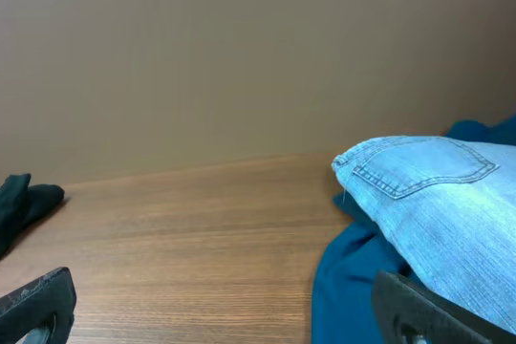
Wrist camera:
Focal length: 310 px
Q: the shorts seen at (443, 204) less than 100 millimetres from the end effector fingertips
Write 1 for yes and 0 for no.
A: 0
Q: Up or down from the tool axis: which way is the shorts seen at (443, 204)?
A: down
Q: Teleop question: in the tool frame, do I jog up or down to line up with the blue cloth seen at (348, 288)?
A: down
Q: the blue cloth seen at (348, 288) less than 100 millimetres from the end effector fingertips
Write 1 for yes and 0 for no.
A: 0
